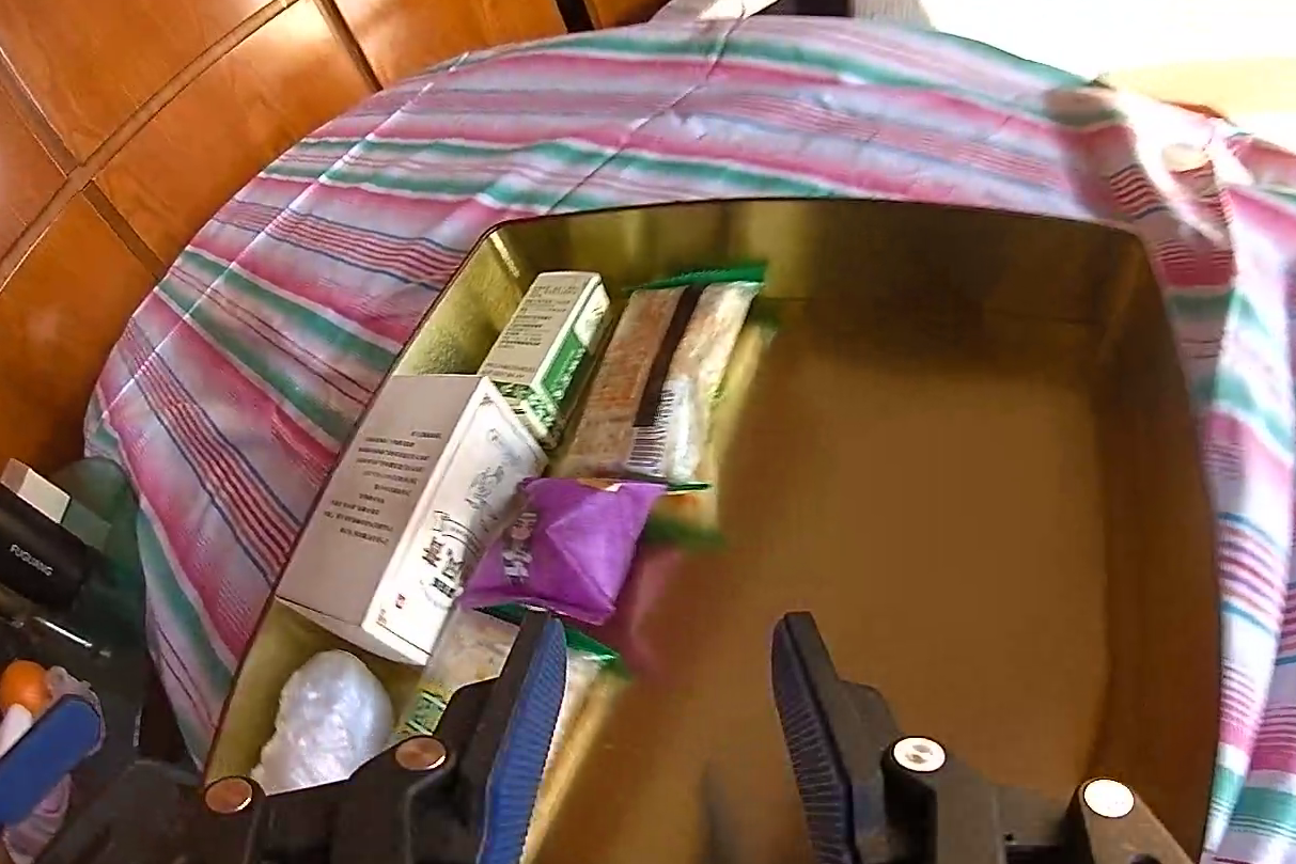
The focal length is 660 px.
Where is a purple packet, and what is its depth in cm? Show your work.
Position in the image: (565, 549)
Endpoints: (510, 521), (628, 572)
Span in the image = √((628 - 510)² + (572 - 521)²) = 129 px
Real span ≈ 3.9 cm
Depth = focal length · real span / span in the image = 660 · 3.9 / 129 = 20.0 cm
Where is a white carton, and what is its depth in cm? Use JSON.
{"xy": [435, 462], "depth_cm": 20.2}
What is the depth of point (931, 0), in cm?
68.6
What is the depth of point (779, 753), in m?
0.179
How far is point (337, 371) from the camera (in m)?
0.340
